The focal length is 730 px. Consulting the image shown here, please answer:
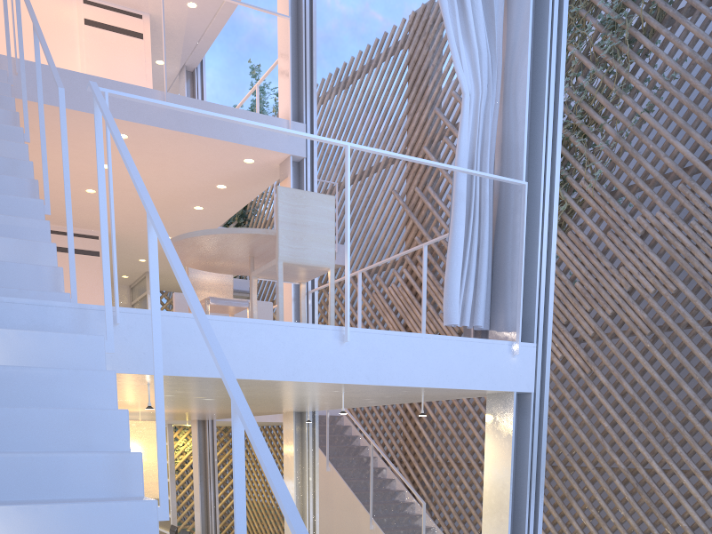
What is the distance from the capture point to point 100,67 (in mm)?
5430

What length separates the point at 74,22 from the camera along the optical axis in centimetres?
543

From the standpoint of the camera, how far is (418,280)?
6.08 m

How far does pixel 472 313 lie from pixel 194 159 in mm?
2313

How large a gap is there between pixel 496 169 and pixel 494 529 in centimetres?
123

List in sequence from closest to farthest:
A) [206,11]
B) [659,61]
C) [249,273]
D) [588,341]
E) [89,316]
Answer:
[89,316], [249,273], [588,341], [206,11], [659,61]

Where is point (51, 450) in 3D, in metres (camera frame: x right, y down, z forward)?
(-0.64, 0.36, 1.51)

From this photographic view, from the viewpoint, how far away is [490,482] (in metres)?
2.59

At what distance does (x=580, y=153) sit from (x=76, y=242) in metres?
3.44

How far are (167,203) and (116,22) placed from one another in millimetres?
1114

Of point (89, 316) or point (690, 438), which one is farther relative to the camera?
point (690, 438)

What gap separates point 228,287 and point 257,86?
223 cm

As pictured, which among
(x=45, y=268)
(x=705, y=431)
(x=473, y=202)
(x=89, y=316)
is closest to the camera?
(x=89, y=316)

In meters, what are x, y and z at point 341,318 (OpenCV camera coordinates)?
(-0.12, 0.42, 6.73)

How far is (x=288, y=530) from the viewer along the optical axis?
4084 millimetres

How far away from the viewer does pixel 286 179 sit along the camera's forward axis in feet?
14.7

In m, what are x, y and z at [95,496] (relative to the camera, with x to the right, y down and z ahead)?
(-0.53, 0.43, 1.43)

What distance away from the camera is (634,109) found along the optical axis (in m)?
4.64

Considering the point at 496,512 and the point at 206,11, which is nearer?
the point at 496,512

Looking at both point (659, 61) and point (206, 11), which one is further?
point (659, 61)

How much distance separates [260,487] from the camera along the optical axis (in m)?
7.62

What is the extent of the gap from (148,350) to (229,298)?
1.30m

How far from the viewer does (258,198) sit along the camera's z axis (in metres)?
8.33
